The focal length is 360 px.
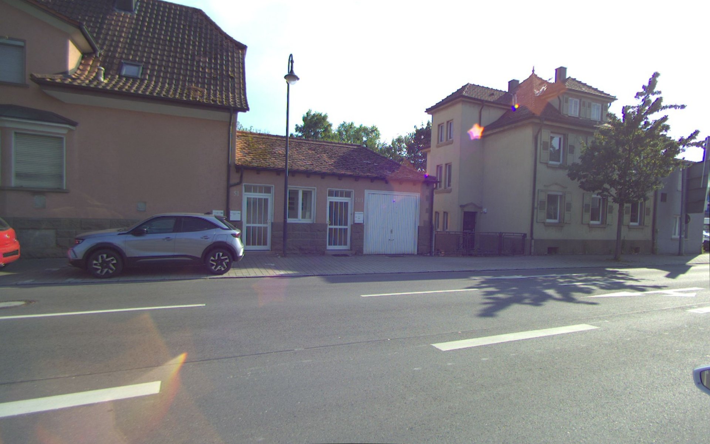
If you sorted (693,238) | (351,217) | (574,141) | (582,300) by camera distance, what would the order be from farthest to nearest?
(693,238), (574,141), (351,217), (582,300)

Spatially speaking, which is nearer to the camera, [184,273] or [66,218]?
[184,273]

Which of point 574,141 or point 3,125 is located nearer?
point 3,125

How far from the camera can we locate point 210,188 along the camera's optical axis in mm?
12671

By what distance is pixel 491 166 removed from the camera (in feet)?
67.2

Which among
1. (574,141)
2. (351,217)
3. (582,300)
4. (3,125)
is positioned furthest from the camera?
(574,141)

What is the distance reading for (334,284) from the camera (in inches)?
349

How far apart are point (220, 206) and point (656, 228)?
2476 centimetres

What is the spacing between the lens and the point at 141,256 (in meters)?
8.98

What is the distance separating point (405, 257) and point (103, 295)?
1007cm

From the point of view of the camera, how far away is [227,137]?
12730 mm

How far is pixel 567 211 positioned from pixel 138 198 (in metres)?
19.6

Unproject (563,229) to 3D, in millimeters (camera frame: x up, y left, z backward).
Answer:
(-222, -10858, -19185)

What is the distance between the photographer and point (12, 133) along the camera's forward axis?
10.5 metres

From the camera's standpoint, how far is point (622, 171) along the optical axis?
17289 mm

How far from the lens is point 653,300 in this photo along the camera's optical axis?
7864 mm

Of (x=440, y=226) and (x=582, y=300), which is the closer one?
(x=582, y=300)

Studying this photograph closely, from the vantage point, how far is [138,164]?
11.9 meters

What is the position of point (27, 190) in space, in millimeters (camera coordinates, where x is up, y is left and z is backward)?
(947, 9613, -10609)

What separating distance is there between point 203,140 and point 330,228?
5.47 m

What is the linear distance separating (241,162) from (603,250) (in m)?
19.6

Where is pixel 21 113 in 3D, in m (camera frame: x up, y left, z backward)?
(3.06, 9.69, -10.49)

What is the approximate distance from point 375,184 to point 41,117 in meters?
11.0
